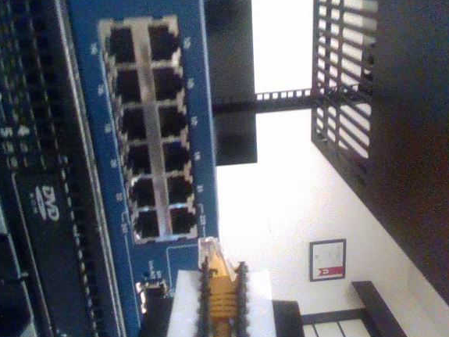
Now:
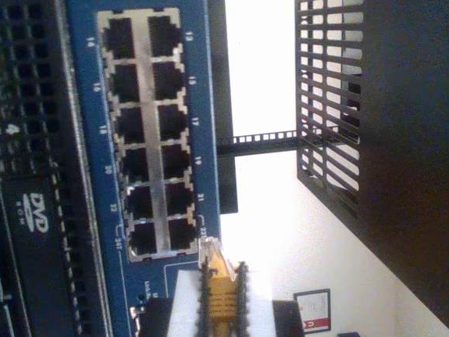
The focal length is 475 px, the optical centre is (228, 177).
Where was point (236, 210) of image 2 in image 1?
[255, 160]
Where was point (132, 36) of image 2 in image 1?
[132, 43]
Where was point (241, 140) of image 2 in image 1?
[259, 97]
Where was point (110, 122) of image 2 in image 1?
[114, 121]
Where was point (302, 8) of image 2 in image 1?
out of view
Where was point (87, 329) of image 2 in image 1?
[97, 303]
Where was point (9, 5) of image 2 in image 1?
[15, 20]
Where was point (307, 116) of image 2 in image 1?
[323, 81]
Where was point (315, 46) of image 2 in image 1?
[333, 8]
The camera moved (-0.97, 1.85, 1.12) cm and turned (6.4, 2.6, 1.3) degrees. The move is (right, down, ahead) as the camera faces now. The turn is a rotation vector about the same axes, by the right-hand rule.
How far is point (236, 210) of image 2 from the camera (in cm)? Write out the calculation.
In image 1: (255, 160)
Lens distortion: small
Without the rotation = (255, 160) rotated by (-6.4, -2.6, -1.3) degrees = (234, 213)
Shift in y = 213 - 210 = 3 px, too small to triangulate
Estimated depth ~ 280.6 cm
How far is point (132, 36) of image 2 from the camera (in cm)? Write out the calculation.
In image 1: (132, 43)
Lens distortion: small
Without the rotation = (132, 43) rotated by (-6.4, -2.6, -1.3) degrees = (110, 100)
Shift in y = 100 - 36 = 64 px
Pixels from centre = 100 - 177 = -77 px
Depth = (focal length * move down - pixels from centre * move ahead) / shift = (475 * 1.85 - (-77) * 1.12) / 64 = (878.75 - (-86.24)) / 64 = 964.99 / 64 = 15.1 cm
